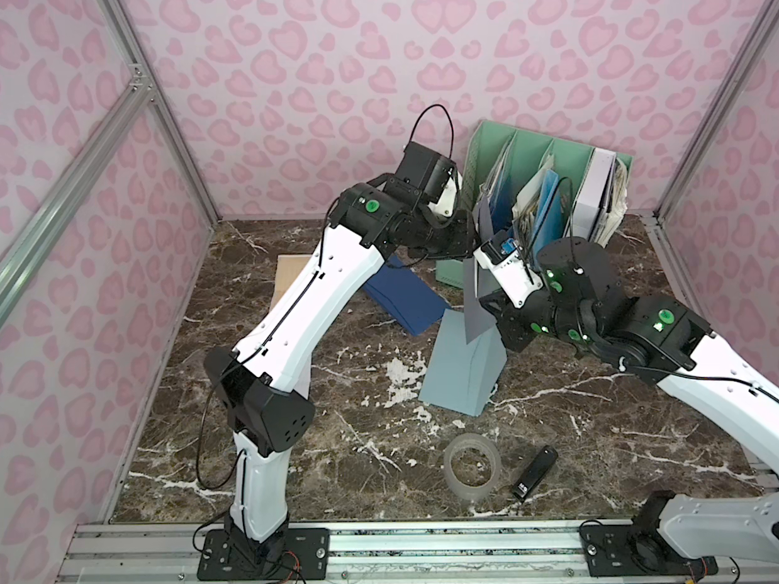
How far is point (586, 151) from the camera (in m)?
0.979
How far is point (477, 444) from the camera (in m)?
0.837
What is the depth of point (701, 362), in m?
0.447
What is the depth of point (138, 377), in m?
0.960
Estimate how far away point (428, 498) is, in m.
0.804
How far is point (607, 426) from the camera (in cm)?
88.3
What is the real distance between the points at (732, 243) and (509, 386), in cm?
58.6
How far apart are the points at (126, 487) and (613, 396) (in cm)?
90.6
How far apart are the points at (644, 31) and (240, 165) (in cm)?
93.2
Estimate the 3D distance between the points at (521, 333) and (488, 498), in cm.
37.2
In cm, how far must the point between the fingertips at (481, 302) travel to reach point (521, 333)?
10.4
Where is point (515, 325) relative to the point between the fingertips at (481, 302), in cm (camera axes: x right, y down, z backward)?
2.8, 2.0, 9.8
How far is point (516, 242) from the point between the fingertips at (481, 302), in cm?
15.8
